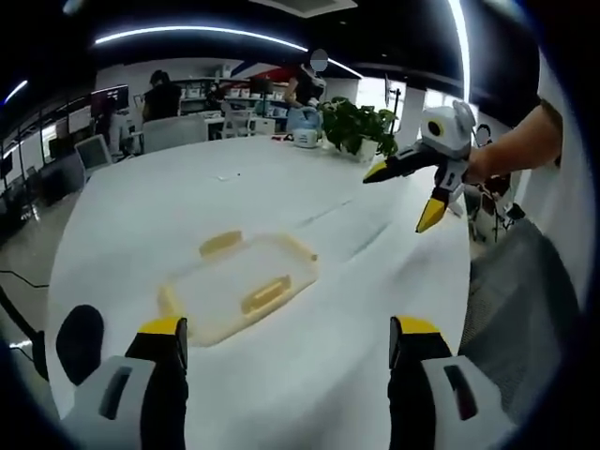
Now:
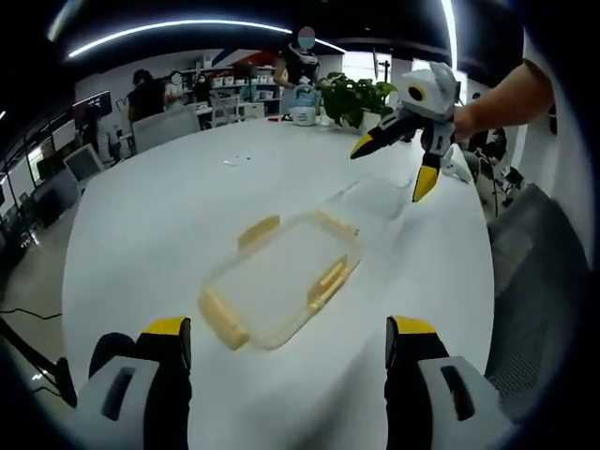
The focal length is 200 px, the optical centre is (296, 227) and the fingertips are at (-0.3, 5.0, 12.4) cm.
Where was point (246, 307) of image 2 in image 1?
[195, 308]
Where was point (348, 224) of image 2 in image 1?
[306, 249]
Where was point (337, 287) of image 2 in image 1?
[279, 304]
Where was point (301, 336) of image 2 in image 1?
[234, 341]
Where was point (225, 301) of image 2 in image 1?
[178, 301]
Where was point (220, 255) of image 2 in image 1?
[186, 261]
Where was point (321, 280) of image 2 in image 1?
[256, 294]
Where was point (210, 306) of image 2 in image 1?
[166, 304]
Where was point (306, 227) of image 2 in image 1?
[267, 246]
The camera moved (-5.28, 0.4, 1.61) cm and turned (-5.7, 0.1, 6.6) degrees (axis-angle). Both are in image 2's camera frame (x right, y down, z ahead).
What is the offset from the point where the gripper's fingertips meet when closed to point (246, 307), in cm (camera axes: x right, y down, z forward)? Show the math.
Same point in image 1: (195, 308)
Lens distortion: too large to triangulate
Depth by eye: about 17.6 cm
Right of the camera: about -4.7 cm
Down from the camera: about 7.7 cm
From the fingertips = (right, down, depth) - fingertips = (-4.7, 7.7, 17.6) - (-0.3, 5.0, 12.4) = (-4.4, 2.7, 5.2) cm
Between the fingers? no
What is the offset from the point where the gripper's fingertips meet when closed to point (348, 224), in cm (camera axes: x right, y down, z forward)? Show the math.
Same point in image 1: (306, 249)
Lens distortion: small
Without the rotation = (306, 249) rotated by (5.7, -0.1, -6.6) degrees = (307, 228)
Disparity in x = 307 - 348 = -41 px
Pixels from centre = 307 - 296 = 11 px
Depth = (focal length * move right - pixels from centre * move ahead) / disparity = (200 * (-5.28) - 11 * 1.61) / (-41) = (-1056 - 17.71) / (-41) = -1073.71 / (-41) = 26.2 cm
Right of the camera: about 7.1 cm
Down from the camera: about -0.4 cm
From the fingertips = (right, down, depth) - fingertips = (7.1, -0.4, 26.2) - (-0.3, 5.0, 12.4) = (7.4, -5.4, 13.8) cm
Between the fingers? no
